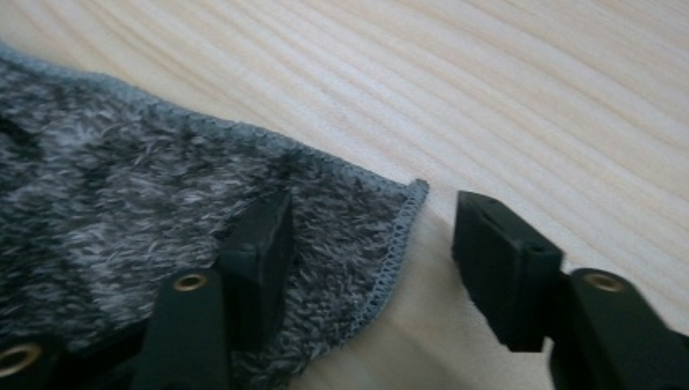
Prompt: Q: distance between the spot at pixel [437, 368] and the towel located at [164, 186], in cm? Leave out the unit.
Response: 9.2

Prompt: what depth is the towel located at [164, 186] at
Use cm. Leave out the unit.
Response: 9.8

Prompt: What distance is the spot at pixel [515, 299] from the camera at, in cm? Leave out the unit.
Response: 6.9

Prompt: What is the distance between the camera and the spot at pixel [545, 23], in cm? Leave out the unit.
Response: 13.7

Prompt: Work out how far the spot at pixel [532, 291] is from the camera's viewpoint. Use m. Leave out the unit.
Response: 0.068

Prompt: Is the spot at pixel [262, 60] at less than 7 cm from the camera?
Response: No.

